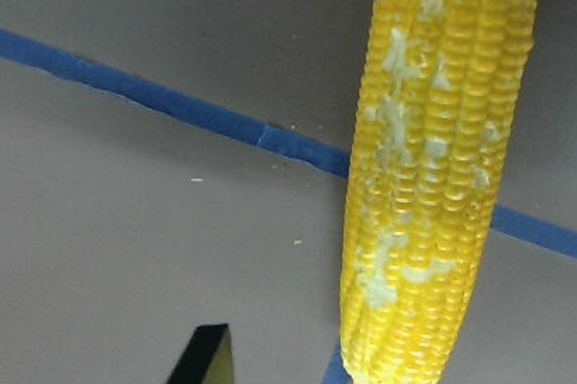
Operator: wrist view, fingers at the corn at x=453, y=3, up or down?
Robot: Up.
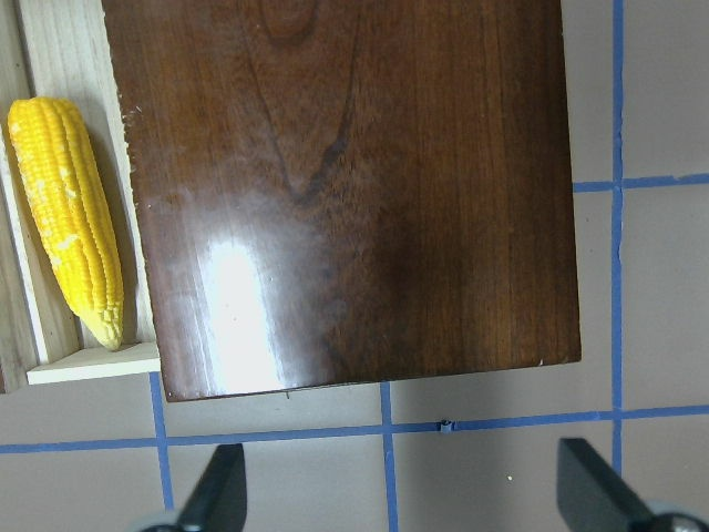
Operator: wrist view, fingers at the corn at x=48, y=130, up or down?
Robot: Up.
